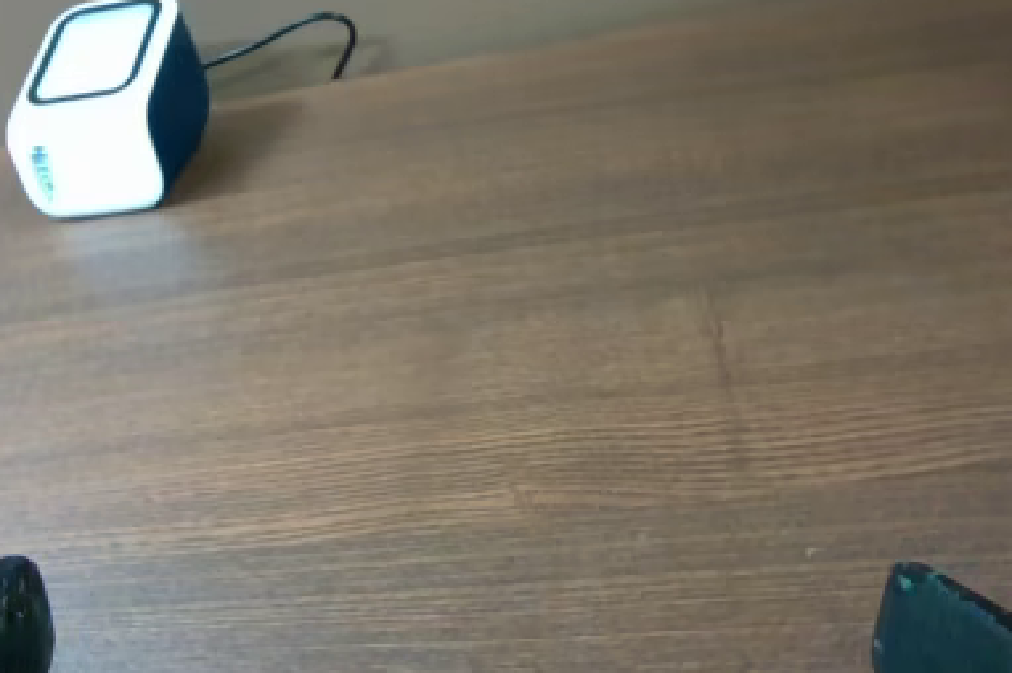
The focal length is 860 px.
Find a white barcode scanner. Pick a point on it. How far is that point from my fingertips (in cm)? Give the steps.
Where the fingertips would meet: at (461, 601), depth ≈ 9.5 cm
White barcode scanner: at (109, 112), depth ≈ 46.7 cm
Forward = object depth - fingertip depth = 46.7 - 9.5 = 37.2 cm
Right of the fingertips ≈ -19.3 cm
Down from the fingertips ≈ -12.9 cm
Straight-line distance = √(forward² + right² + down²) = √(37.2² + (-19.3)² + (-12.9)²) = 43.8 cm
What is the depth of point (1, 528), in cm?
31.4
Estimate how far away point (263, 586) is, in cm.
27.1
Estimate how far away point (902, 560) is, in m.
0.236
